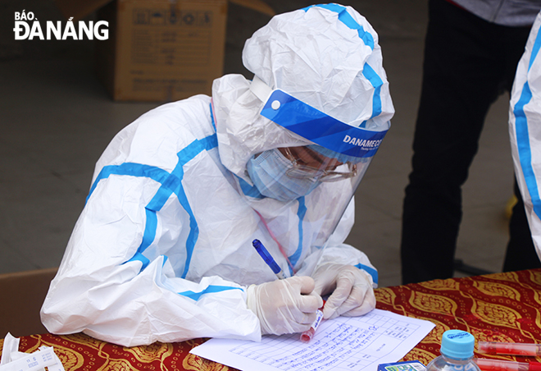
From pixel [144, 305] to the blue surgical face mask at [278, 176] it is 0.35 m.
The estimated depth of the sample tube at [312, 327] from the camera is 1.51 m.
distance from the white latex glove at [284, 304] to the face shield at [312, 158] is roughly 0.26 m
Along the camera's viewing axis, the blue ballpoint pen at [268, 258] is 1.67 m out.
Relative to the camera, the face shield at [312, 158] sits at a depth of 1.57 m.
The eyeglasses at [318, 171] and the sample tube at [312, 327] are 0.28 m apart.
The scene depth at the white latex glove at [284, 304] is 1.48 m.
